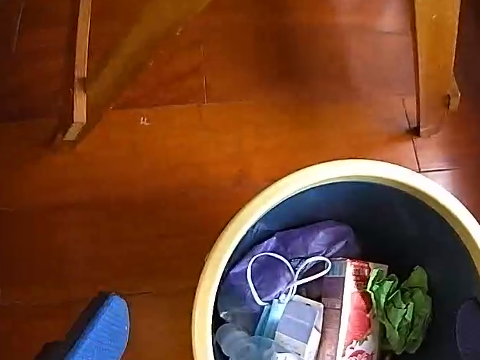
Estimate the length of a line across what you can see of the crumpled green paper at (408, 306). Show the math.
Physical span ≈ 5.7 cm
Edges: (372, 312), (432, 303)
Span in pixels = sqrt((432 - 372)^2 + (312 - 303)^2) = 61 px
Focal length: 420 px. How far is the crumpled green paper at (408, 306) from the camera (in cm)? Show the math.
Distance from the camera = focal length * physical span / span in pixels = 420 * 5.7 / 61 = 39.2 cm
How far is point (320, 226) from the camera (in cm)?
41.0
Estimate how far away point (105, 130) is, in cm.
50.1
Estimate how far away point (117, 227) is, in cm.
47.9
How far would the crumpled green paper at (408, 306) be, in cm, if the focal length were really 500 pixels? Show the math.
Distance from the camera = focal length * physical span / span in pixels = 500 * 5.7 / 61 = 46.7 cm
